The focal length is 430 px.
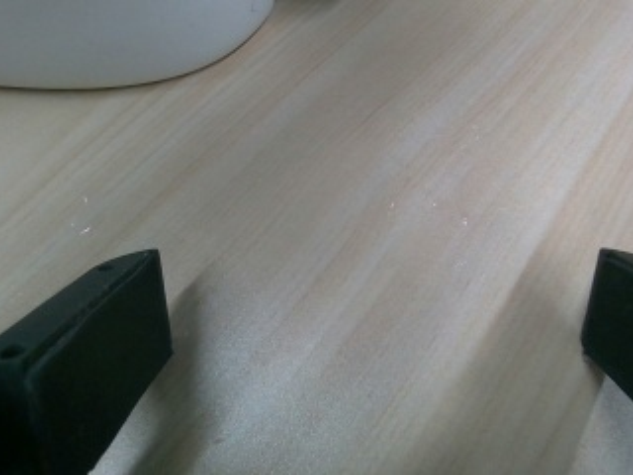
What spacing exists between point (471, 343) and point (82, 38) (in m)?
0.126

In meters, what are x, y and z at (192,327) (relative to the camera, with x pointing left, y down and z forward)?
(0.028, 0.021, 0.099)

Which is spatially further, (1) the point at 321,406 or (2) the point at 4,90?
(2) the point at 4,90

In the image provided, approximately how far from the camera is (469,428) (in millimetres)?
87

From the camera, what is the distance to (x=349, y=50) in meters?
0.139

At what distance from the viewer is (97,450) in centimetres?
6.4

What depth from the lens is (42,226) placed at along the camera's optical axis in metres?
0.111

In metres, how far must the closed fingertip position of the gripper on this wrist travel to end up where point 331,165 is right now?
0.029

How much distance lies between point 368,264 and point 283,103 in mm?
57

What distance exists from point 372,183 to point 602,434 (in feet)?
0.251

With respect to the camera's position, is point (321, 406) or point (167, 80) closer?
point (321, 406)

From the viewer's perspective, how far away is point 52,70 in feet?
0.405

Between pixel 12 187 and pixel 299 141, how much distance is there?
3.09 inches

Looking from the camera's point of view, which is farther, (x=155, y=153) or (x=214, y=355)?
(x=155, y=153)

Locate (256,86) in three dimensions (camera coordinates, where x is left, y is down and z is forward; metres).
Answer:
(0.018, -0.047, 0.132)

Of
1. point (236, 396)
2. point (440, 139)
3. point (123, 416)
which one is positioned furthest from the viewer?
point (440, 139)

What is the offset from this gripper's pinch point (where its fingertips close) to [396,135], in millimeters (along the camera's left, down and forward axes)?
(-9, -36, 10)

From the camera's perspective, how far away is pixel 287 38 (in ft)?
0.465

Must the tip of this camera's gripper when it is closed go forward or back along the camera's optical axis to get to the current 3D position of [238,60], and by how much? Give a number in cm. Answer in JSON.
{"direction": "forward", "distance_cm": 2.6}

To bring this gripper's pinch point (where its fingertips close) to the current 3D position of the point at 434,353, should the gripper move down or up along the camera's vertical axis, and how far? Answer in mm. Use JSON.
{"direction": "down", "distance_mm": 19}

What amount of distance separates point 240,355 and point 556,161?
99 mm

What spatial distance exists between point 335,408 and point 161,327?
0.129ft

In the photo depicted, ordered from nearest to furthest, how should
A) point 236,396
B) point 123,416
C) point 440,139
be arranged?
point 123,416
point 236,396
point 440,139

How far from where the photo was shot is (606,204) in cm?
11.0

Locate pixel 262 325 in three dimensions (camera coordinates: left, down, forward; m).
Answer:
(0.012, 0.020, 0.099)

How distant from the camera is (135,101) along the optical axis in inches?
5.13

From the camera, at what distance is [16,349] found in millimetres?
54
